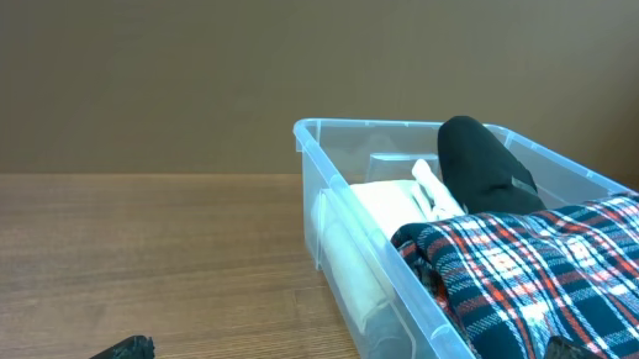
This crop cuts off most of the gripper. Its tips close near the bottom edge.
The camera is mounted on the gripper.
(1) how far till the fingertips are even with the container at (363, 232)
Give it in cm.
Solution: around 15.2 cm
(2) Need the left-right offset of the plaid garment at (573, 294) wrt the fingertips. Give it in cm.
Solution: 12.5 cm to the right
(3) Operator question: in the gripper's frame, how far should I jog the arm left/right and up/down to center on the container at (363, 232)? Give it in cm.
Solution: 0.8 cm to the right; 5.0 cm down
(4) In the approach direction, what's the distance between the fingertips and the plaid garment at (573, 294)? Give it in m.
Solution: around 0.110 m
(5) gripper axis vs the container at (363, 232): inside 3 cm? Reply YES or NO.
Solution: NO
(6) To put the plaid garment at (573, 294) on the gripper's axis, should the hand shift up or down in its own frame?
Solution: down
